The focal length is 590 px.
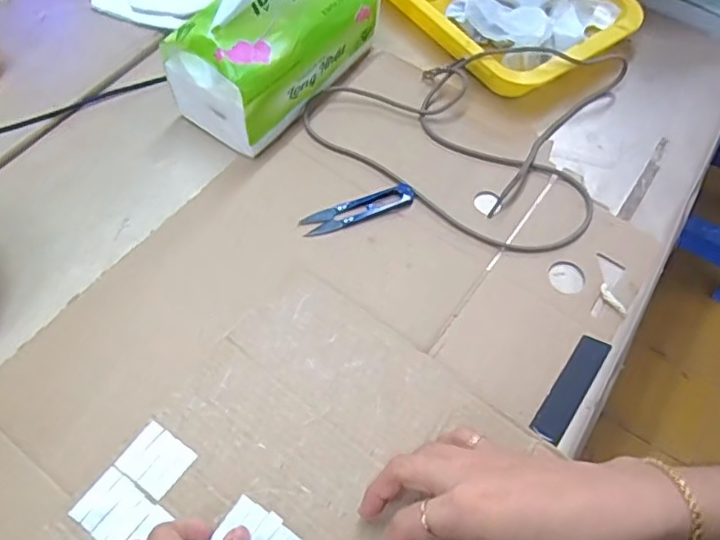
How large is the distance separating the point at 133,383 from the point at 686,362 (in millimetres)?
1185

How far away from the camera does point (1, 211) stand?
48.9cm

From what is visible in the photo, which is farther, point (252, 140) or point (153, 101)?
point (153, 101)

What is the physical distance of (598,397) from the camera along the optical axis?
447 millimetres

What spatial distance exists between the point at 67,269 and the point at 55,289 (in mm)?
19

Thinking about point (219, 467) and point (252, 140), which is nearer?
point (219, 467)

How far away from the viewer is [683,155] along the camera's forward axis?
56.5cm

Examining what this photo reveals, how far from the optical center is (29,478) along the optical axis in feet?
1.29

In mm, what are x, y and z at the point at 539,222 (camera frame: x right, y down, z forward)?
(158, -42, 518)

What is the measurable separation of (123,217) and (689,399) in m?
1.16

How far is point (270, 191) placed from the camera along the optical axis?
0.52m

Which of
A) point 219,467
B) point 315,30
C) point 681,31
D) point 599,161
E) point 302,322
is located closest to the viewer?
point 219,467

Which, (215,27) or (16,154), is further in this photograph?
(16,154)

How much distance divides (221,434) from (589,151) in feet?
1.37

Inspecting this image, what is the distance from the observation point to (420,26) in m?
0.61

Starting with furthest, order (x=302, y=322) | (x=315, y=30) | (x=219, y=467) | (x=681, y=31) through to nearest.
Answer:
(x=681, y=31) > (x=315, y=30) > (x=302, y=322) > (x=219, y=467)

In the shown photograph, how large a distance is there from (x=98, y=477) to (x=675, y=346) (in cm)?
121.3

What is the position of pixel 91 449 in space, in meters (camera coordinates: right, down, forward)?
(-0.183, 0.123, 0.403)

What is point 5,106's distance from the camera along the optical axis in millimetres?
545

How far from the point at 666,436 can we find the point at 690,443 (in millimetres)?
44

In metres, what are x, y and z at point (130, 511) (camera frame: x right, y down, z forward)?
(-0.148, 0.156, 0.382)

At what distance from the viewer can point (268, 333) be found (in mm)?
448

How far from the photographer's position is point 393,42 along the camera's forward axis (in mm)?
625
